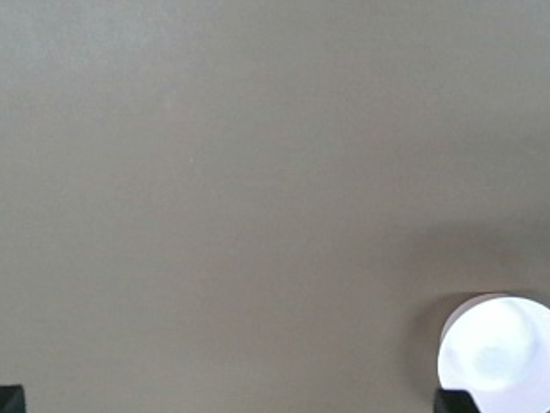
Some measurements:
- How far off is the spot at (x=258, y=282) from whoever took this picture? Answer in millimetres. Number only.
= 645
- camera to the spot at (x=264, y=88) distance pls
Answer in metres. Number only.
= 0.607
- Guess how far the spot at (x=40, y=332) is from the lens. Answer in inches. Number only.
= 26.0
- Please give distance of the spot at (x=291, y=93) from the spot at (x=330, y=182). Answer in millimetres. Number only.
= 87
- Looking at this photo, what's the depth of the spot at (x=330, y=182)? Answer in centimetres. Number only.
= 62.4
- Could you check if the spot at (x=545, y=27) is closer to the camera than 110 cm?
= yes
